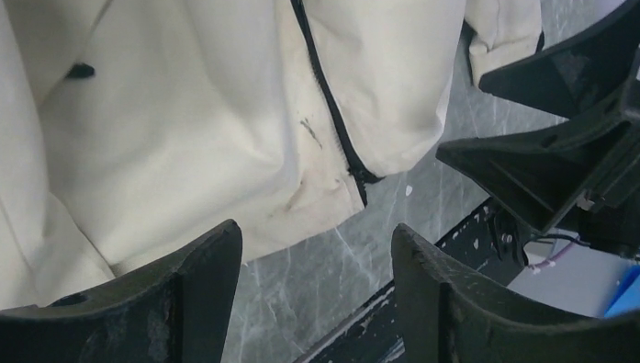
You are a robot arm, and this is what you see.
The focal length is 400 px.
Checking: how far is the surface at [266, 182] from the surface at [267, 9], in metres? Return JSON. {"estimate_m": 0.105}
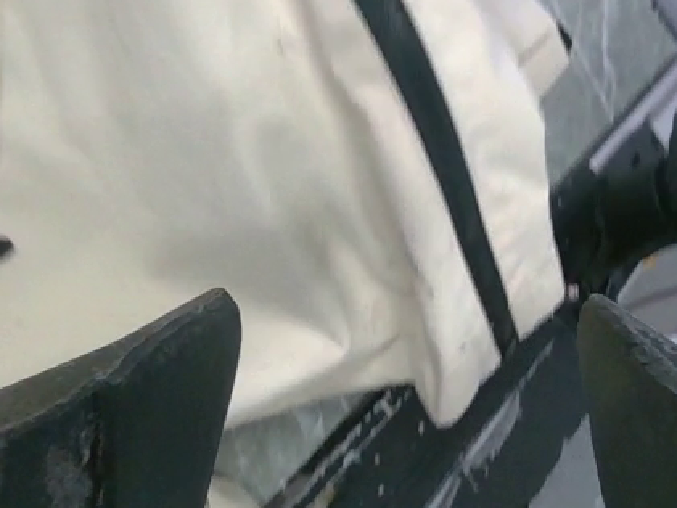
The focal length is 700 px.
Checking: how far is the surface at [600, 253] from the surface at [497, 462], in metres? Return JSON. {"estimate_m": 0.166}
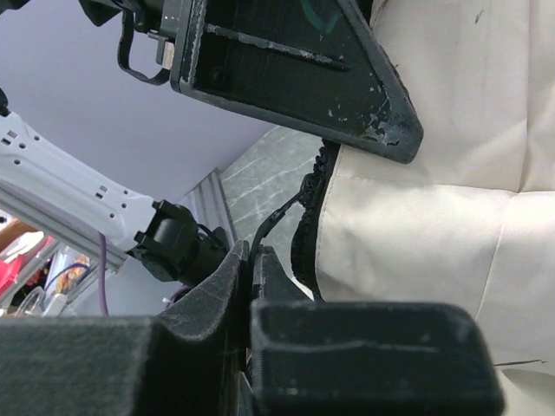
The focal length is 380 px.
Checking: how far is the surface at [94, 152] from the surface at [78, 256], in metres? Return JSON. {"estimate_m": 0.370}
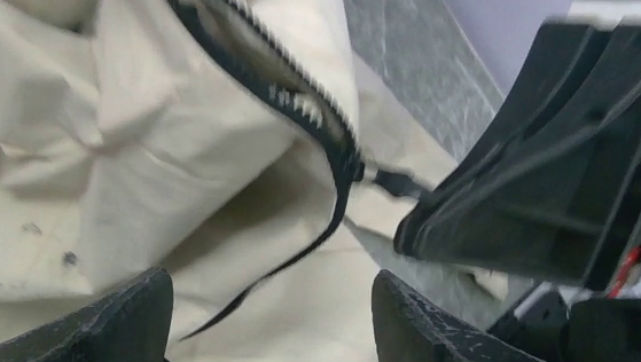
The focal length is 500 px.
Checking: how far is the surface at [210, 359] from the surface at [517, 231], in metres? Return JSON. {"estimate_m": 0.254}
